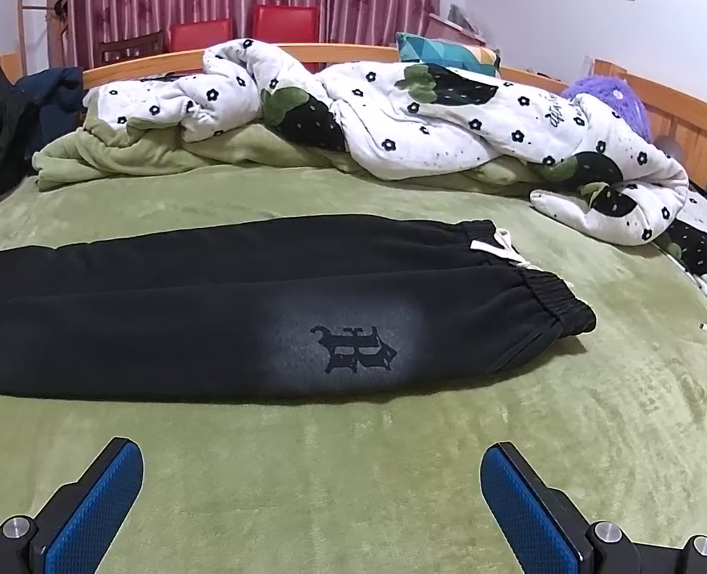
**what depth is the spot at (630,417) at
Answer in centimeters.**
32.2 centimeters.

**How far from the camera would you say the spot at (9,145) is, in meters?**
0.694 meters.

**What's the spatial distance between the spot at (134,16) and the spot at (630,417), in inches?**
106.7 inches.

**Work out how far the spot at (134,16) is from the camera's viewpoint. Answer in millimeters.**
1731 millimeters.

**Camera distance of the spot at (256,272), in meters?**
0.472 meters.

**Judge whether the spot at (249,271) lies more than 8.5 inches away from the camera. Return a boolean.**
True

